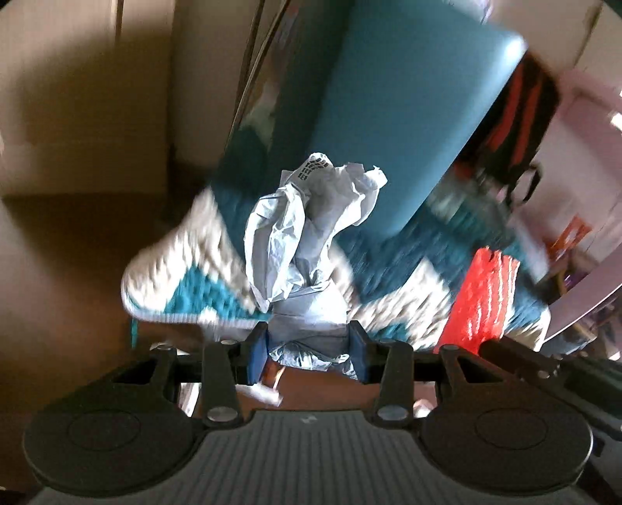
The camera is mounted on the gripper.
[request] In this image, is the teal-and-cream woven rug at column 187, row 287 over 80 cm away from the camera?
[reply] No.
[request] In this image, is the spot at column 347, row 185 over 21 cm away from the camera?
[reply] No.
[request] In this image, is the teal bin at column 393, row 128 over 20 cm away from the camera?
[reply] Yes.
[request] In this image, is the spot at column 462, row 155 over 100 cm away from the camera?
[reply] No.
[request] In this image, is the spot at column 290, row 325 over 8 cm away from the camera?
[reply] Yes.
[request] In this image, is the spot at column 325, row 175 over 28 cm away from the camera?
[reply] No.
